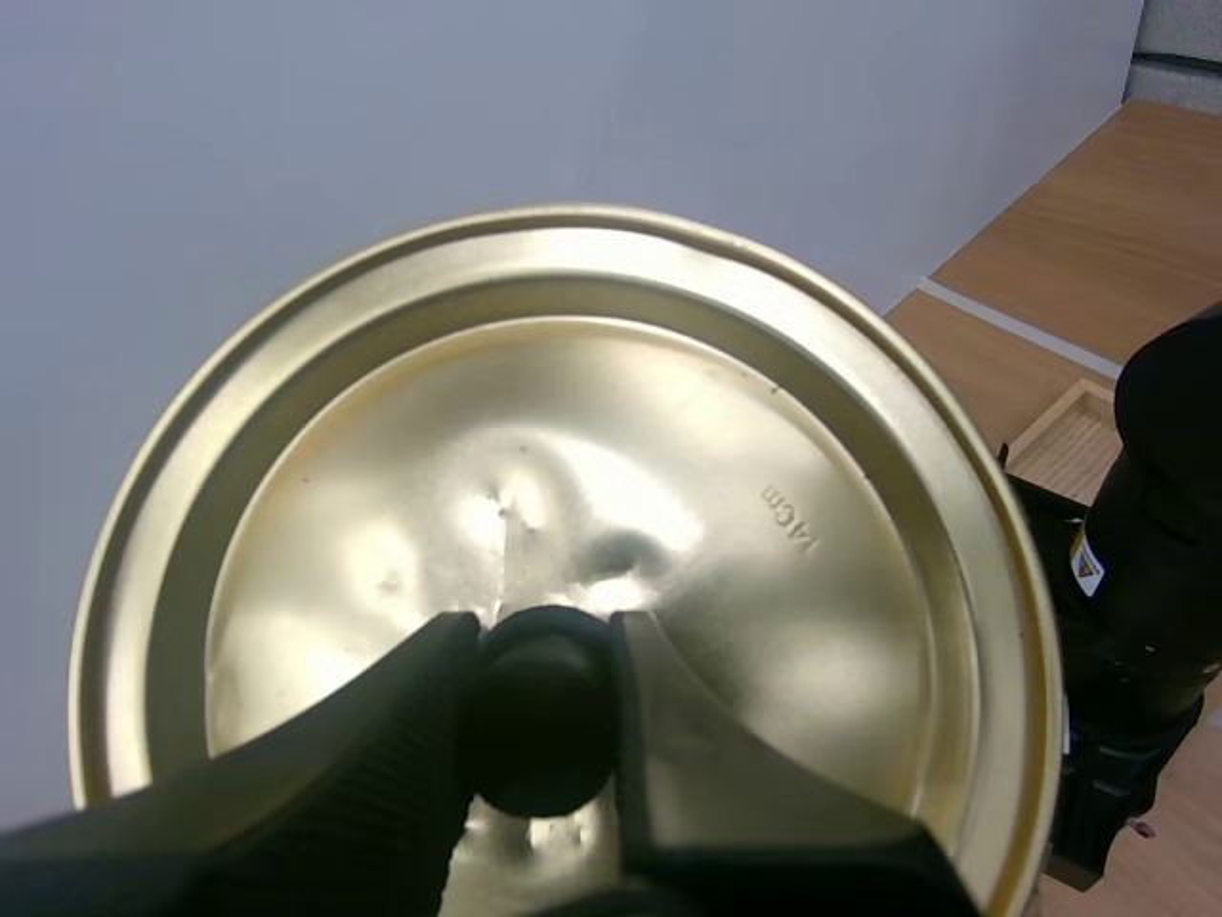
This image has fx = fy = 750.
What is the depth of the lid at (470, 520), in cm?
13.4
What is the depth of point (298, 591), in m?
0.142
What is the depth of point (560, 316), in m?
0.141
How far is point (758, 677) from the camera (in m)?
0.134
